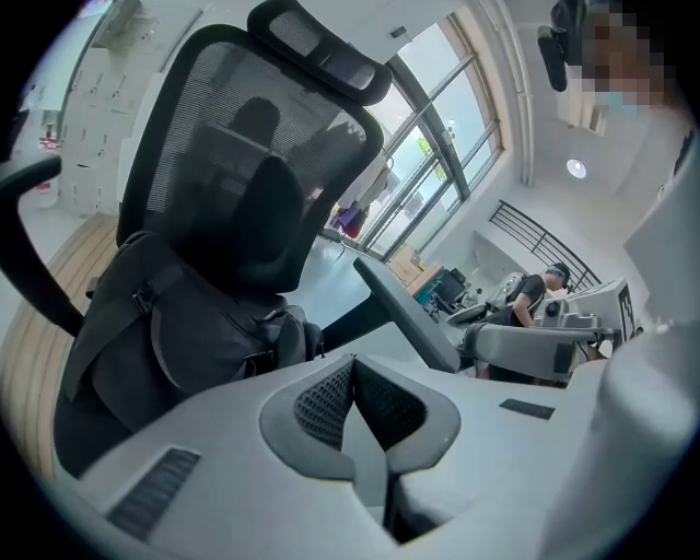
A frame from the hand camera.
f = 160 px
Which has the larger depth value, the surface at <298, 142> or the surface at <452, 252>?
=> the surface at <452, 252>
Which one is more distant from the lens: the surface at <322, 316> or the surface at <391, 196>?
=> the surface at <391, 196>
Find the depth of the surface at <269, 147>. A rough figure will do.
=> about 1 ft
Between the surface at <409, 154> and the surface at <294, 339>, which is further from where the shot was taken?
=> the surface at <409, 154>
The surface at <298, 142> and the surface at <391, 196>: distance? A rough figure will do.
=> about 9 ft
